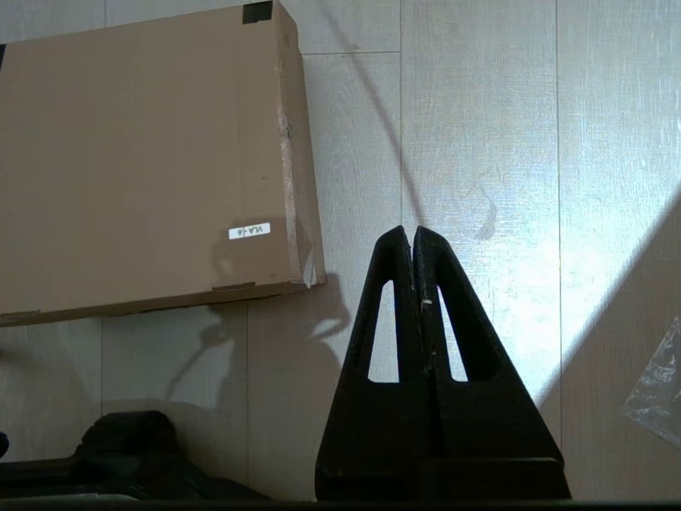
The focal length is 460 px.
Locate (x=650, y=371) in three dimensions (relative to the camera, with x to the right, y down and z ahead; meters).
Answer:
(0.390, 0.146, 0.543)

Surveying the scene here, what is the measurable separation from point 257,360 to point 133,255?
0.23 m

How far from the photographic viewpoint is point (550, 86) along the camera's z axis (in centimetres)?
57.3

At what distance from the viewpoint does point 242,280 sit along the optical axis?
432 millimetres

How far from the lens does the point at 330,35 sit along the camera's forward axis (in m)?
0.62

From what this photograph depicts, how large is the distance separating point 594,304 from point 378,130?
35.6 centimetres

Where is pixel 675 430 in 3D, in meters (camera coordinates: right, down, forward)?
(0.416, 0.217, 0.532)

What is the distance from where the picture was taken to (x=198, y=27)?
0.50m

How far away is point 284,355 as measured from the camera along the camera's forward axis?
60.8 cm

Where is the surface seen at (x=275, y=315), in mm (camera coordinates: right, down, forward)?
(-84, 79, 611)

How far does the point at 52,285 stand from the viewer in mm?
460

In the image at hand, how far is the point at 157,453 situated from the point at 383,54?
1.847 feet

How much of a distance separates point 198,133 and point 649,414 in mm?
623

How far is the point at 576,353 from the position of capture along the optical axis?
0.56m

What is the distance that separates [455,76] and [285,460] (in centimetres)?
54.9

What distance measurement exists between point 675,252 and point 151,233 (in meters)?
0.61

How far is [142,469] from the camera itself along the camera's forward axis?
1.552 feet

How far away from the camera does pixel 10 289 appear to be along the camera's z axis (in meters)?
0.47
